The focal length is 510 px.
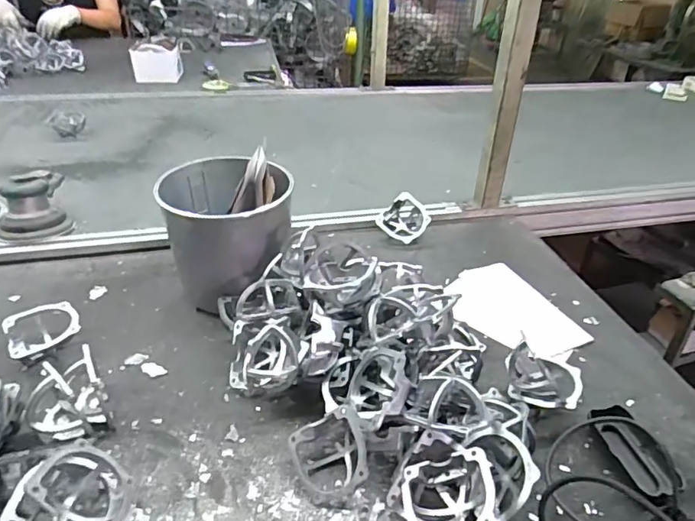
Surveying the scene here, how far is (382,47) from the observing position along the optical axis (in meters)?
1.674

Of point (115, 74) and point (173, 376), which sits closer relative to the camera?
point (173, 376)

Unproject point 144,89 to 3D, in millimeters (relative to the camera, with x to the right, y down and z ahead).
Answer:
(-664, -561, 1734)

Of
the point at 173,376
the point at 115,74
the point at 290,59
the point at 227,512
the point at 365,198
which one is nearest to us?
the point at 227,512

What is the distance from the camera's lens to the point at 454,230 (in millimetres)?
964

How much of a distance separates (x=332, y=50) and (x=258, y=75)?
0.954 m

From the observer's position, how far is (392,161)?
50.07 inches

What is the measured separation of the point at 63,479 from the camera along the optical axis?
0.522 m

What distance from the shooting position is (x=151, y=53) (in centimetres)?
170.3

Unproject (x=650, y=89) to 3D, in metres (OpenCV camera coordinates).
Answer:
(1.192, -0.673, 1.945)

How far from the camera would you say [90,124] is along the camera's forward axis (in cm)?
135.7

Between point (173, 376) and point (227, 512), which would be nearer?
point (227, 512)

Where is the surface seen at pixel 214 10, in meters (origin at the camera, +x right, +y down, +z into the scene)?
(-0.625, -1.185, 2.479)

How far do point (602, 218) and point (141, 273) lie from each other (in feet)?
3.251

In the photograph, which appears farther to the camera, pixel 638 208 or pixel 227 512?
pixel 638 208

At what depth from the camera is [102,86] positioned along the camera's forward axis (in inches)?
69.65

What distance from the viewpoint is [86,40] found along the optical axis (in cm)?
225.9

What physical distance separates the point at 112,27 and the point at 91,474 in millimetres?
2298

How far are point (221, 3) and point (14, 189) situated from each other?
78.31 inches

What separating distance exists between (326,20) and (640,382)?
7.624 ft

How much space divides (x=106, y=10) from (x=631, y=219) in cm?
221.8

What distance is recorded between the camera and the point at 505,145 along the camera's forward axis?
0.945 m

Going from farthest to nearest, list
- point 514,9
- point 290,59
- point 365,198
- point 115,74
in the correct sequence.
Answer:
1. point 290,59
2. point 115,74
3. point 365,198
4. point 514,9
